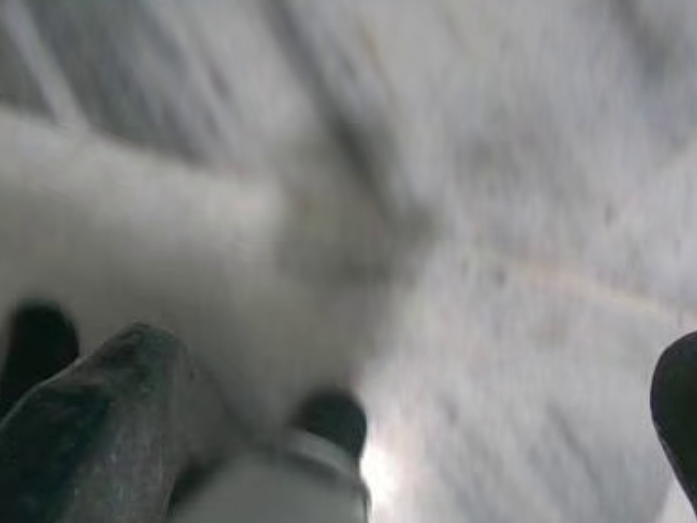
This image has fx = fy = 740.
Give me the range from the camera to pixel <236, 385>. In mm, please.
618
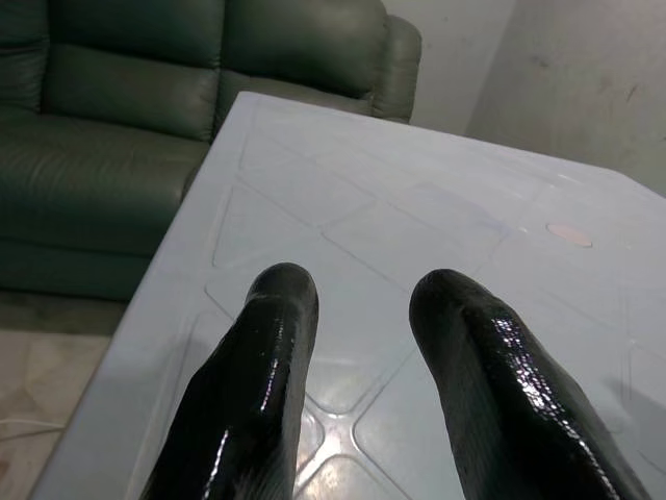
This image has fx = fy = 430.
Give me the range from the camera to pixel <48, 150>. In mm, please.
953
